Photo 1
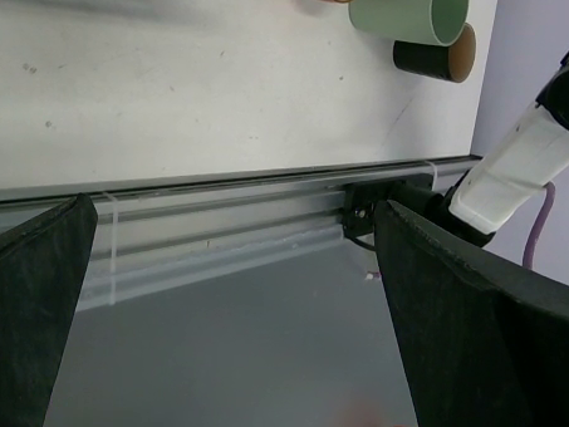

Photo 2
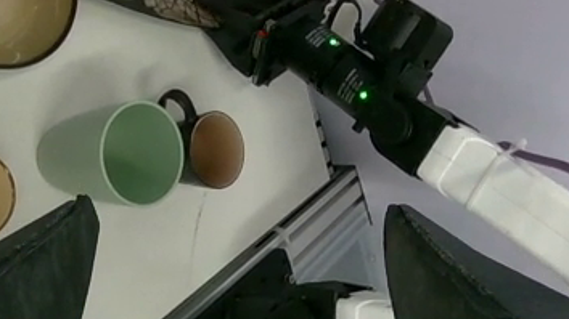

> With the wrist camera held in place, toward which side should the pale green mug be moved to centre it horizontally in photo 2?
right
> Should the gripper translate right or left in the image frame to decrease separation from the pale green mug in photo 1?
right
